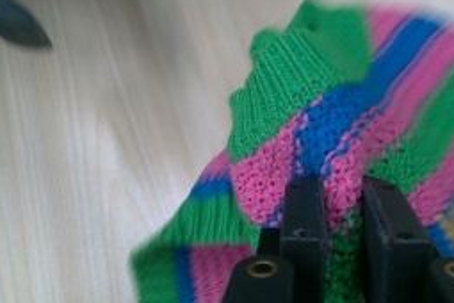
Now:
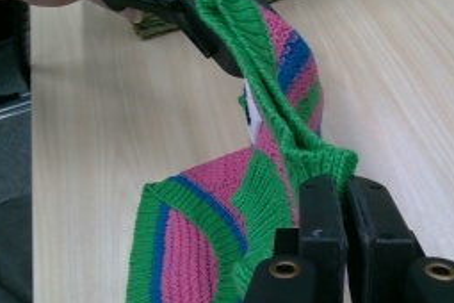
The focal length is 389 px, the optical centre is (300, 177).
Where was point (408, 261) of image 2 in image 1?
on the gripper
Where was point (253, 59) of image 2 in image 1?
moved
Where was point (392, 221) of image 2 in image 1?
on the gripper
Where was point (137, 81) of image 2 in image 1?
out of view
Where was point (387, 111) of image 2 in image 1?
out of view
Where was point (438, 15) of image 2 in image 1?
out of view
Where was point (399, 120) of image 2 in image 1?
out of view
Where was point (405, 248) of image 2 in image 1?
on the gripper
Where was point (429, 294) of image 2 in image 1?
on the gripper
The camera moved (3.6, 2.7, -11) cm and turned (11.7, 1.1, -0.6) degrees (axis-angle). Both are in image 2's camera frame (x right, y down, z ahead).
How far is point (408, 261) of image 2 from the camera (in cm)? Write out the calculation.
In image 1: it moves with the camera, so can't triangulate
Estimated depth ≈ 7.5 cm
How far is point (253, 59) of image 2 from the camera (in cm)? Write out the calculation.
In image 1: it moved, so can't triangulate
Estimated depth ≈ 17.0 cm
